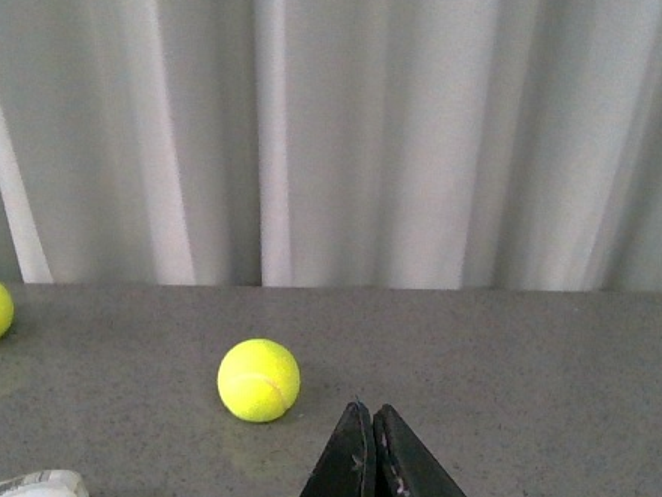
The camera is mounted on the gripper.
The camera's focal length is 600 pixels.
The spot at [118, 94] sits 61.3 cm from the camera.
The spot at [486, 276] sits 74.0 cm from the camera.
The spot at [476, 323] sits 64.2 cm from the camera.
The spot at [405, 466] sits 8.1 cm from the camera.
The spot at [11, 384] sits 52.4 cm from the camera.
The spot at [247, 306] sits 65.9 cm from the camera.
